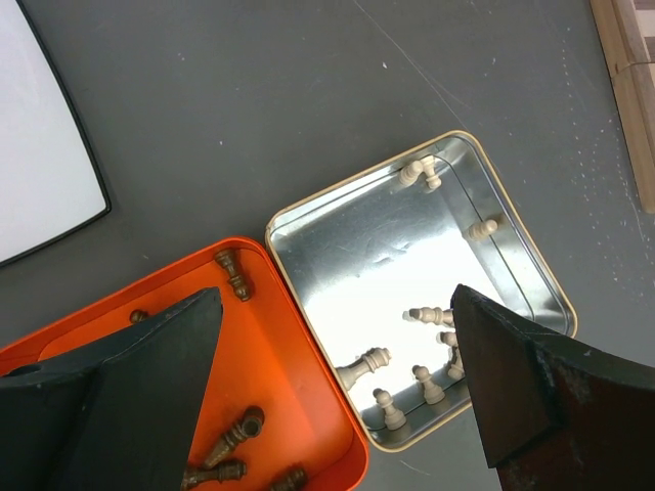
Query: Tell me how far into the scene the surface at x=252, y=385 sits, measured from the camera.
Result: Approximately 30.5 centimeters.
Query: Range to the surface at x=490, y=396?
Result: Close to 11.1 centimeters.
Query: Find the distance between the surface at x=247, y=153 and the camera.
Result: 33.9 centimeters, roughly.
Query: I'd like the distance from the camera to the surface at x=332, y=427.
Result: 30.8 centimeters, roughly.
